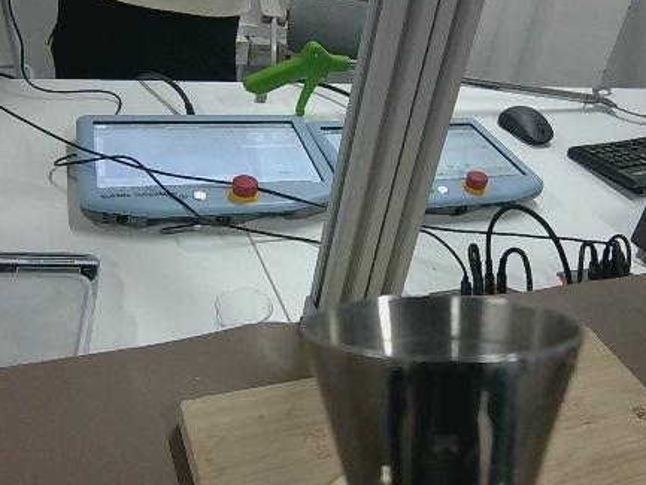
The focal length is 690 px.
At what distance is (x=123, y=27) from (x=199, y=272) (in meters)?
0.62

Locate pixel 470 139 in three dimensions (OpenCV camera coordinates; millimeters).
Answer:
(225, -157, 1037)

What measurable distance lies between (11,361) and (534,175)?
0.67m

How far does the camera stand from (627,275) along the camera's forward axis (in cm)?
70.5

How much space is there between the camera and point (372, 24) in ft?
1.34

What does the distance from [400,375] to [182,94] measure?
3.160 ft

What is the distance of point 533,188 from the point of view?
0.92m

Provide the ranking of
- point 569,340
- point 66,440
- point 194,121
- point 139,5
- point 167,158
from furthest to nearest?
1. point 139,5
2. point 194,121
3. point 167,158
4. point 66,440
5. point 569,340

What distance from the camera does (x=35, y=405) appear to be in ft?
1.71

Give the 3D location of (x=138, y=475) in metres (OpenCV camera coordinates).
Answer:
(-0.119, 0.150, 0.469)

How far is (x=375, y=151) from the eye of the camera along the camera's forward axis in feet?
1.47

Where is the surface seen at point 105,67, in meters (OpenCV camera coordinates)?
(-0.379, -0.305, 1.229)

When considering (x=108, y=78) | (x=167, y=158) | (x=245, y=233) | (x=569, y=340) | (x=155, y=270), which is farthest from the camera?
(x=108, y=78)

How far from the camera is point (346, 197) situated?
468 mm

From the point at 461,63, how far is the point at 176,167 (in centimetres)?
54.1

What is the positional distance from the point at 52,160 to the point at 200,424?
1.854 ft

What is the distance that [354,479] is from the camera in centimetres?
19.6

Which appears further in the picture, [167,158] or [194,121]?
[194,121]

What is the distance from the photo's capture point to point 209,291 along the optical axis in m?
0.73

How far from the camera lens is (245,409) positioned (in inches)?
19.61

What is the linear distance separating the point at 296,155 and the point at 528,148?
0.40 metres

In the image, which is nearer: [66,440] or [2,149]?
[66,440]
